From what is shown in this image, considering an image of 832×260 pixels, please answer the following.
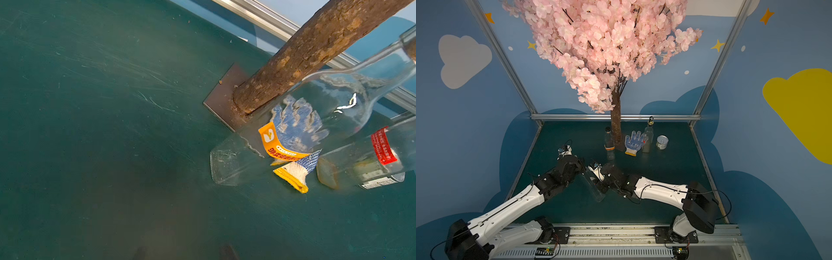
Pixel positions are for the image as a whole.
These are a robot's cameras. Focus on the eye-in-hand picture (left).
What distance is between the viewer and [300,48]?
0.961ft

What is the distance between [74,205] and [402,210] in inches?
25.88

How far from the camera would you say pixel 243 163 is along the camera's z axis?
0.280 meters

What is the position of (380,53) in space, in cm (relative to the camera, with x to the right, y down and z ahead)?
(12.6, -5.3, 17.8)

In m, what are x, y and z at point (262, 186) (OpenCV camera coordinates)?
(0.086, 0.085, 0.374)

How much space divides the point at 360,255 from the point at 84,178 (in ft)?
1.529

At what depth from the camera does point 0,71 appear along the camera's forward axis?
24.0 cm

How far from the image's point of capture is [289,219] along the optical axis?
37.4 centimetres

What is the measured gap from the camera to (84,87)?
28.6cm

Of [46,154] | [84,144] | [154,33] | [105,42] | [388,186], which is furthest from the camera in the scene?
[388,186]

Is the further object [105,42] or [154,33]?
[154,33]

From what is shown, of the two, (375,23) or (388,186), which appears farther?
(388,186)

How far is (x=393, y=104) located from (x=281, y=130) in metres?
0.603

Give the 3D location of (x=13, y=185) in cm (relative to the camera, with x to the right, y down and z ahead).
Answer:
(-20.3, 5.4, 20.9)

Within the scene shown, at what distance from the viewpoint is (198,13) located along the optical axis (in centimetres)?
47.5

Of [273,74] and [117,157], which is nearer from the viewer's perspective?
[117,157]

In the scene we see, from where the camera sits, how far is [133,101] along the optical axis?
0.316 m

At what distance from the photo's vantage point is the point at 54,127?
249 mm

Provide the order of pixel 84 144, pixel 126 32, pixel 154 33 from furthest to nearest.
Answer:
pixel 154 33 > pixel 126 32 > pixel 84 144

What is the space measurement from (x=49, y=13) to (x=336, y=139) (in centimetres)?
40.0

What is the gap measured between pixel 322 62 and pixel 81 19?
1.163ft

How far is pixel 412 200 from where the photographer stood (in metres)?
0.582

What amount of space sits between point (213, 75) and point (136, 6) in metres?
0.189
